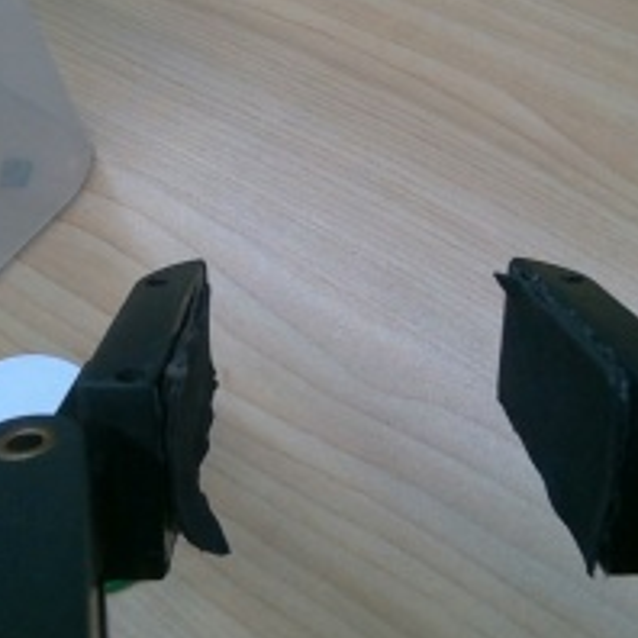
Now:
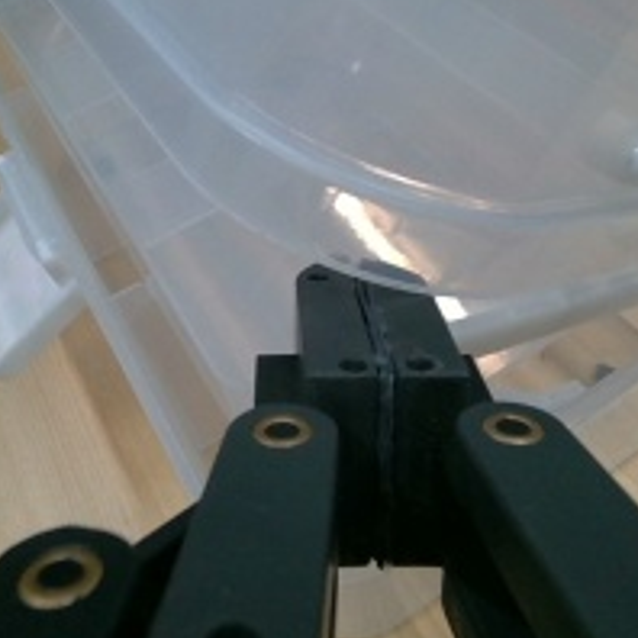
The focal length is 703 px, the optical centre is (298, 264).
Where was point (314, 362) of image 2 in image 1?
on the gripper
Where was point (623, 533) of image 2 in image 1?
on the gripper
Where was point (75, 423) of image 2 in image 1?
out of view
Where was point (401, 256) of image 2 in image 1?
out of view
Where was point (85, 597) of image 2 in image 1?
on the gripper
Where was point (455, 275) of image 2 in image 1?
out of view
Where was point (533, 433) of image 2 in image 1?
on the gripper
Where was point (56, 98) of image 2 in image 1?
out of view
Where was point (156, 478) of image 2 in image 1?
out of view
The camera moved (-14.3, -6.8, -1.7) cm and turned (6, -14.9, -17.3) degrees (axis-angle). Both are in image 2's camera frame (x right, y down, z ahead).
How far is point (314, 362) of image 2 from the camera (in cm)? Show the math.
Match in image 1: it moves with the camera, so can't triangulate
Depth ~ 8.6 cm
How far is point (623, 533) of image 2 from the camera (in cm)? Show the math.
Match in image 1: it moves with the camera, so can't triangulate
Depth ~ 5.7 cm
